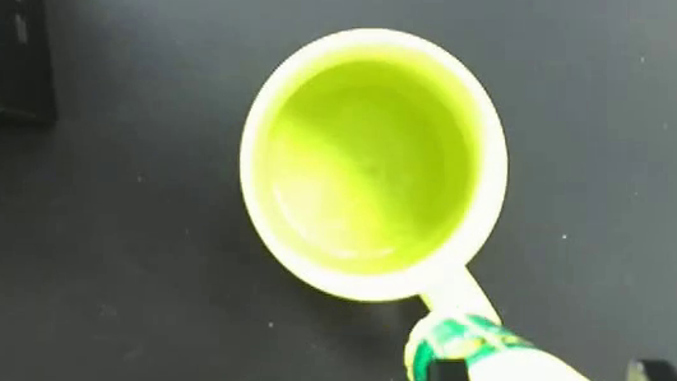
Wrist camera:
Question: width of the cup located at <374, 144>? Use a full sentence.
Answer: The estimated width of the cup located at <374, 144> is 8.6 centimeters.

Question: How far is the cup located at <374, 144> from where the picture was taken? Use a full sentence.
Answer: From the viewpoint of this photo, the cup located at <374, 144> is 37.9 centimeters away.

